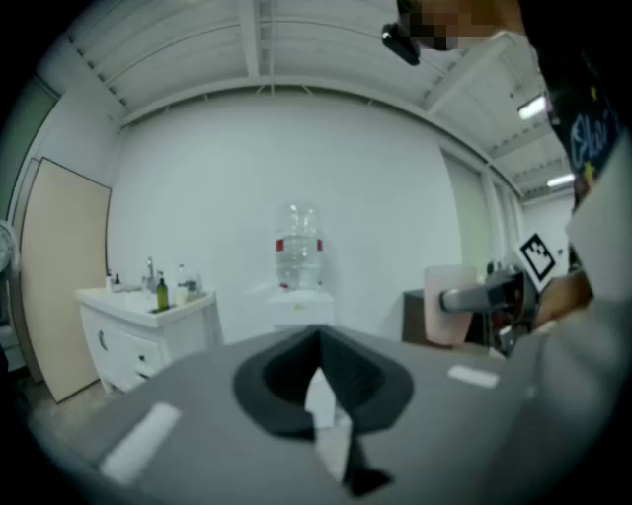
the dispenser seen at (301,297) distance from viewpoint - 0.64 m
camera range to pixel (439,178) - 1.27 m
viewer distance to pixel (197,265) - 0.79 m
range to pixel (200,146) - 0.81 m
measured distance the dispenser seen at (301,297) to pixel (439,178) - 1.86 m
